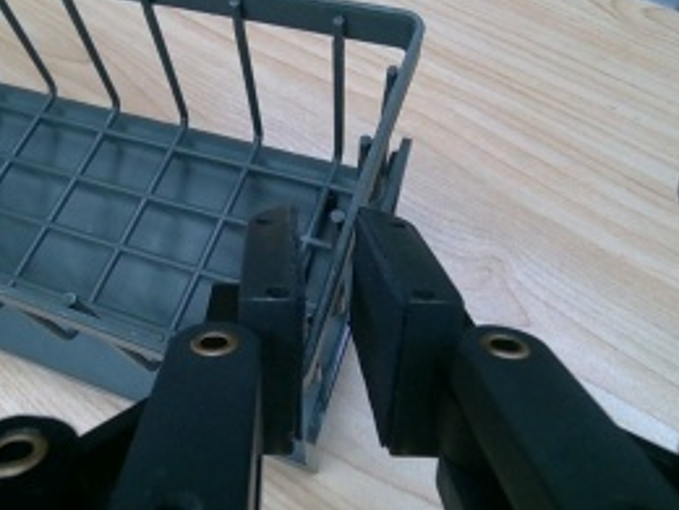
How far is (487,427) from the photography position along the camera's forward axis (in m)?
0.067

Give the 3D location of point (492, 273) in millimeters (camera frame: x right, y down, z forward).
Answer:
(55, 6, 214)

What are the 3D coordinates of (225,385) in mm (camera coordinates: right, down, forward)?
(-13, 15, 64)

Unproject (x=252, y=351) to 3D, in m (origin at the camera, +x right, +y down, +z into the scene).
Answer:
(-0.011, 0.012, 0.070)

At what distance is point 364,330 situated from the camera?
9.3 centimetres

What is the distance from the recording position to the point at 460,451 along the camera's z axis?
0.077m

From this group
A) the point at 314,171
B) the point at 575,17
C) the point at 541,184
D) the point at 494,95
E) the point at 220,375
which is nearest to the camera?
the point at 220,375

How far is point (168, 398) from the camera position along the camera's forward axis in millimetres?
60

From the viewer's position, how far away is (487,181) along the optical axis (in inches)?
9.12

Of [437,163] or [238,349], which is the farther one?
[437,163]

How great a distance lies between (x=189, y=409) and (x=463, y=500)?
37 mm

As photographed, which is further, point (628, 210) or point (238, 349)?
point (628, 210)

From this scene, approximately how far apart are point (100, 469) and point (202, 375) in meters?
0.015

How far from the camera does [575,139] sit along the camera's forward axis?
0.241m

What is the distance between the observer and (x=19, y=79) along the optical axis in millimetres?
259

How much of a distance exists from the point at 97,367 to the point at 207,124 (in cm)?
11.4

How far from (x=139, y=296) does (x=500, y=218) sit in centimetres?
13.7

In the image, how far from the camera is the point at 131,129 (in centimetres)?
21.8

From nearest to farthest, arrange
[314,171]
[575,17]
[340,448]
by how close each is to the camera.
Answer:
[340,448], [314,171], [575,17]

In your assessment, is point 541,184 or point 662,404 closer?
point 662,404

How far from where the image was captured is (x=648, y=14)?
0.272 m

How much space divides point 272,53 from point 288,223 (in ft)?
0.621

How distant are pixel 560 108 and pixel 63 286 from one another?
0.212 m
